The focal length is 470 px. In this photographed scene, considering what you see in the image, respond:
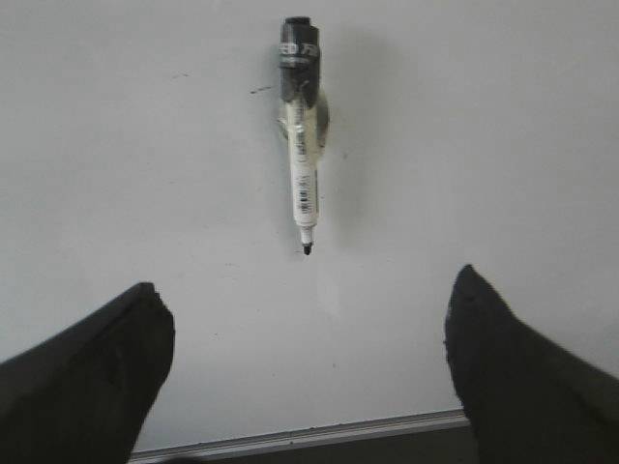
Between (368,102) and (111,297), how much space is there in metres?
0.207

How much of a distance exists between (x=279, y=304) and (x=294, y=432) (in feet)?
0.396

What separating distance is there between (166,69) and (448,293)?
0.236 metres

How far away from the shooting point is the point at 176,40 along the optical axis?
0.840ft

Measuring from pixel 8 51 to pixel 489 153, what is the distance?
279 mm

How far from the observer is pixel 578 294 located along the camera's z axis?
34.7 cm

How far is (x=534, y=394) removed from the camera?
8.1 cm

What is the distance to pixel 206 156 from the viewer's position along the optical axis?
11.11 inches

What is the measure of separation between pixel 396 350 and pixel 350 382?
44 mm

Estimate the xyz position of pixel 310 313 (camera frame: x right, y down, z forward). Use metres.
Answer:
(0.000, 0.073, 0.335)

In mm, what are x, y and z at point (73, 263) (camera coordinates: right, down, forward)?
(-149, 33, 301)

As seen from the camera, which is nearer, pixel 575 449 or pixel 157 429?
pixel 575 449

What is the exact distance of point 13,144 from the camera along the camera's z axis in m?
0.269

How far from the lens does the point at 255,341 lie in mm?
340

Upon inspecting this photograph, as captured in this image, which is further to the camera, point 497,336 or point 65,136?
point 65,136

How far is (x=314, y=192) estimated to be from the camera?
0.273 meters

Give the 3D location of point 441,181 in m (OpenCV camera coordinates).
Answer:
(0.084, -0.019, 0.303)

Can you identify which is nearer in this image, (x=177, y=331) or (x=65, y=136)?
(x=65, y=136)

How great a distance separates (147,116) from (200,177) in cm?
4.5

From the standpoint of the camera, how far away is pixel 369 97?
10.95 inches

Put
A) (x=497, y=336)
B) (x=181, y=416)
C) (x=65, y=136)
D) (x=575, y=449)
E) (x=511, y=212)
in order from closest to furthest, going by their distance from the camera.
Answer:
1. (x=575, y=449)
2. (x=497, y=336)
3. (x=65, y=136)
4. (x=511, y=212)
5. (x=181, y=416)

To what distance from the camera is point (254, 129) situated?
279mm

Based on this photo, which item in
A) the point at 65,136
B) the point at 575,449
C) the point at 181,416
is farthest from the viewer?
the point at 181,416
